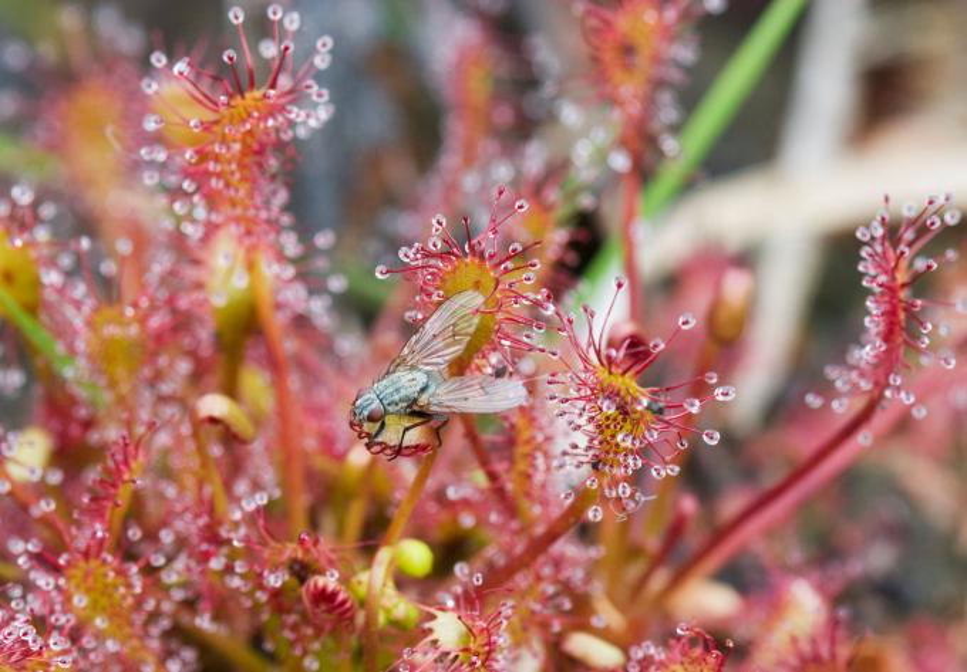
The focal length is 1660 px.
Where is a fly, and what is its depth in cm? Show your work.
Location: (430, 385)
Edge pixels: (367, 448), (482, 304)
Apparent span = √((482 − 367)² + (448 − 304)²) = 184 px
Real span ≈ 1.0 cm
Depth = focal length × real span ÷ apparent span = 1660 × 1.0 ÷ 184 = 9.0 cm
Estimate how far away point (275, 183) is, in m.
0.102
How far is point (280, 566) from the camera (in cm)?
9.5
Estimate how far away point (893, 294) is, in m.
0.093
